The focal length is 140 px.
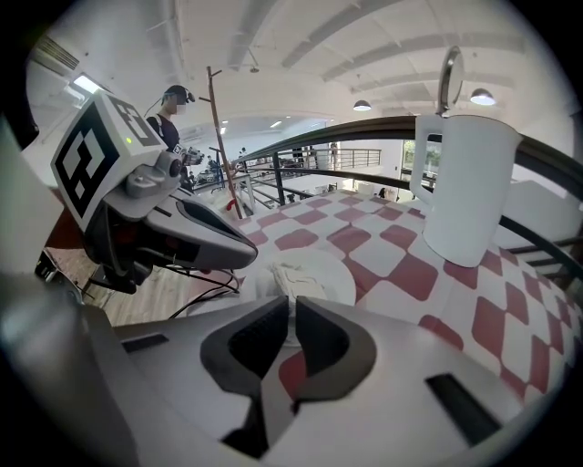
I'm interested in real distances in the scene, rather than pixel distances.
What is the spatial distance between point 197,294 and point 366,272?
0.267 m

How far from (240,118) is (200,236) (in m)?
4.539

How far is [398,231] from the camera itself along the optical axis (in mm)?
256

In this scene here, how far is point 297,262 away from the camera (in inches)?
7.98

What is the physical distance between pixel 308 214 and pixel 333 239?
135 millimetres

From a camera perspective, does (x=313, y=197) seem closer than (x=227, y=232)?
No

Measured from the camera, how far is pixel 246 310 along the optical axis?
0.250 ft

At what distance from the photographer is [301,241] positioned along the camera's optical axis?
0.900ft

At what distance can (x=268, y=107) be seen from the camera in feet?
10.350

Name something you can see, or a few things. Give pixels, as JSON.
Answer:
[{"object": "small pale paper tea bag", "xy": [289, 277]}]

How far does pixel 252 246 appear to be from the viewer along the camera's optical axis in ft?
0.456

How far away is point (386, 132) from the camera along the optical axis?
0.365 m

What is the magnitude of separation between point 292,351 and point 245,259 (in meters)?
0.107

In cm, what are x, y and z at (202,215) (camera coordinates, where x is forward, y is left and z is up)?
(12.6, 9.4, 1.4)

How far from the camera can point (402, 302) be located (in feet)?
0.434

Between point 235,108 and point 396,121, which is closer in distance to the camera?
point 396,121

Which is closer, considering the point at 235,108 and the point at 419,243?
the point at 419,243

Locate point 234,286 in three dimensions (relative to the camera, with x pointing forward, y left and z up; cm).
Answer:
(19.3, 9.1, -9.0)
